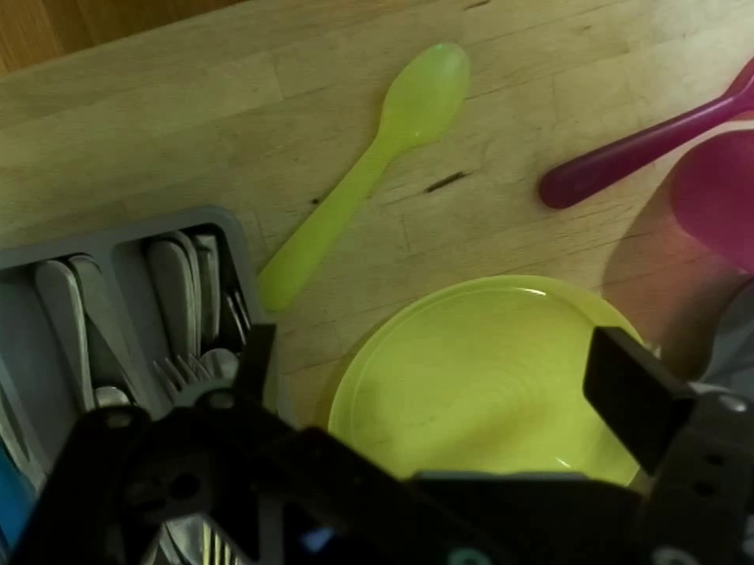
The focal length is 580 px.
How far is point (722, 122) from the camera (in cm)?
29.0
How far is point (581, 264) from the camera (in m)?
0.312
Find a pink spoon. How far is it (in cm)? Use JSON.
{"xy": [646, 153], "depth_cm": 29.0}
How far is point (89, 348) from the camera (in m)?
0.302
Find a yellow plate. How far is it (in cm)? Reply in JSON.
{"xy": [473, 377], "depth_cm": 33.1}
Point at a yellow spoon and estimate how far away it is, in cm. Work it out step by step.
Location: (356, 188)
Endpoints: (276, 311), (460, 47)
Apparent size = √((460 - 276)² + (311 - 47)²) = 322 px
Actual size ≈ 15.8 cm
Distance = focal length · actual size / apparent size = 580 · 15.8 / 322 = 28.5 cm
